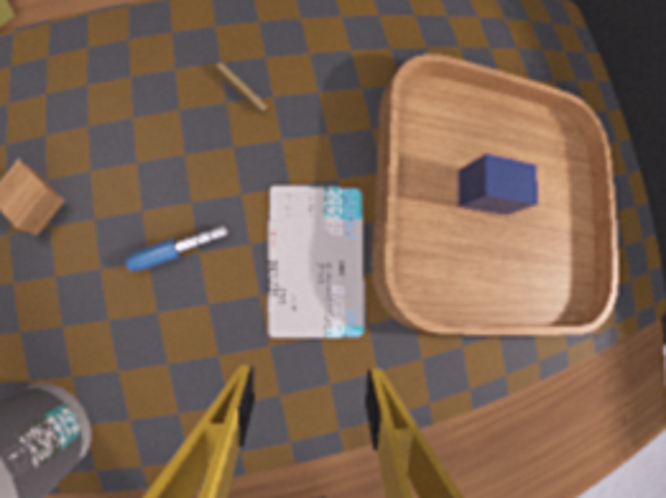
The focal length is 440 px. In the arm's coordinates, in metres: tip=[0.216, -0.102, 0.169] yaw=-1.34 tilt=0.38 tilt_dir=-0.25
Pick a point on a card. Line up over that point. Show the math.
Card: pixel (315, 261)
Going straight down, the gripper lands at: (269, 341)
Gap right in the picture ~ 0.025 m
Gap up in the picture ~ 0.044 m
Picture right, in the arm's axes = (cos(yaw), sin(yaw)) = (cos(-1.34), sin(-1.34)) = (0.229, -0.973)
Picture up, in the arm's axes = (-sin(yaw), cos(yaw)) = (0.973, 0.229)
Move = gap right * picture right + gap up * picture up = 0.025 * (0.229, -0.973) + 0.044 * (0.973, 0.229) = (0.049, -0.014) m
Target = tip + move = (0.216, -0.102) + (0.049, -0.014) = (0.265, -0.116) m
Distance to move = sqrt(0.049**2 + (-0.014)**2) = 0.051 m
Lined up to begin with (within 0.02 m)? 0.051 >= 0.02, so no
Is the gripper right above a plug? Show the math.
Plug: pixel (172, 249)
Going straight down, the gripper lands at: (269, 341)
Gap right in the picture ~ -0.055 m
Gap up in the picture ~ 0.047 m
Picture right, in the arm's axes = (cos(yaw), sin(yaw)) = (cos(-1.34), sin(-1.34)) = (0.229, -0.973)
Picture up, in the arm's axes = (-sin(yaw), cos(yaw)) = (0.973, 0.229)
Move = gap right * picture right + gap up * picture up = -0.055 * (0.229, -0.973) + 0.047 * (0.973, 0.229) = (0.033, 0.064) m
Target = tip + move = (0.216, -0.102) + (0.033, 0.064) = (0.249, -0.038) m
Distance to move = sqrt(0.033**2 + 0.064**2) = 0.072 m
Lined up (within 0.02 m)? 0.072 >= 0.02, so no
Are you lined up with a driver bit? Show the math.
Driver bit: pixel (241, 88)
Going straight down, the gripper lands at: (269, 341)
Gap right in the picture ~ -0.023 m
Gap up in the picture ~ 0.146 m
Picture right, in the arm's axes = (cos(yaw), sin(yaw)) = (cos(-1.34), sin(-1.34)) = (0.229, -0.973)
Picture up, in the arm's axes = (-sin(yaw), cos(yaw)) = (0.973, 0.229)
Move = gap right * picture right + gap up * picture up = -0.023 * (0.229, -0.973) + 0.146 * (0.973, 0.229) = (0.137, 0.056) m
Target = tip + move = (0.216, -0.102) + (0.137, 0.056) = (0.353, -0.046) m
Distance to move = sqrt(0.137**2 + 0.056**2) = 0.148 m
Lined up (within 0.02 m)? 0.148 >= 0.02, so no
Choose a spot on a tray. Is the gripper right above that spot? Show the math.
Tray: pixel (491, 249)
Going straight down, the gripper lands at: (269, 341)
Gap right in the picture ~ 0.139 m
Gap up in the picture ~ 0.056 m
Picture right, in the arm's axes = (cos(yaw), sin(yaw)) = (cos(-1.34), sin(-1.34)) = (0.229, -0.973)
Picture up, in the arm's axes = (-sin(yaw), cos(yaw)) = (0.973, 0.229)
Move = gap right * picture right + gap up * picture up = 0.139 * (0.229, -0.973) + 0.056 * (0.973, 0.229) = (0.086, -0.122) m
Target = tip + move = (0.216, -0.102) + (0.086, -0.122) = (0.302, -0.224) m
Distance to move = sqrt(0.086**2 + (-0.122)**2) = 0.149 m
Lined up (within 0.02 m)? 0.149 >= 0.02, so no
